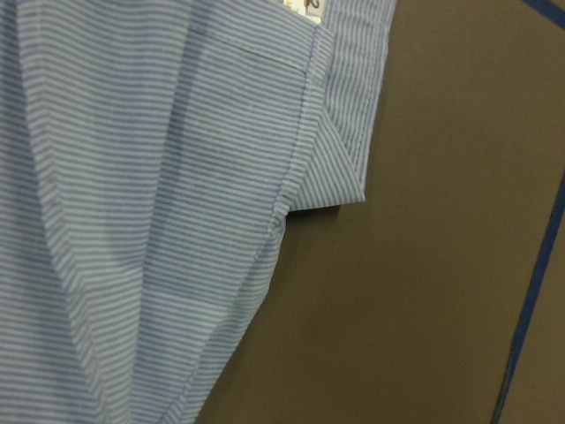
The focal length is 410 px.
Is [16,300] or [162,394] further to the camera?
[162,394]

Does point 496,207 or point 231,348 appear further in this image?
point 496,207

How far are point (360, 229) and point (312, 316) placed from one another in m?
0.050

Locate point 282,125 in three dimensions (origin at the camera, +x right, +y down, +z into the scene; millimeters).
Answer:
(-1, -37, 179)

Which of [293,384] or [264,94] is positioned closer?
[264,94]

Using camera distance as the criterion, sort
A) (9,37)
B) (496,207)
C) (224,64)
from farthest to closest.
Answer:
(496,207) > (224,64) > (9,37)

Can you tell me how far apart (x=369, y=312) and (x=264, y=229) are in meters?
0.080

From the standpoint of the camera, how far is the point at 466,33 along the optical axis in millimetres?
220

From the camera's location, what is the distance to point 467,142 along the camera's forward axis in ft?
0.743

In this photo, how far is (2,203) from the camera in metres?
0.146

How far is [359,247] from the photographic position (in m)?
0.208

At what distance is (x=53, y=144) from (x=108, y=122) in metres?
0.021

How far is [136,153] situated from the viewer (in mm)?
160

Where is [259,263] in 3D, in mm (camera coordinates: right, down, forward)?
(-10, 23, 180)

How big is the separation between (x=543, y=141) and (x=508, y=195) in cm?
4.1

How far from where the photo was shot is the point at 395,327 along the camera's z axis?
220mm

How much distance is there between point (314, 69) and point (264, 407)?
0.161 metres

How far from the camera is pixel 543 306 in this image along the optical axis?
0.841ft

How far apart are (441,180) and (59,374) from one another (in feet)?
0.660

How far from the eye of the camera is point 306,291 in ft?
0.657

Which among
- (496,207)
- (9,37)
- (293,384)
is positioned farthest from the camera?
(496,207)

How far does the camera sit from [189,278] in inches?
6.79

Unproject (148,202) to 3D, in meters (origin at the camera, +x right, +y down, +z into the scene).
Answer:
(-0.054, -0.003, 0.164)
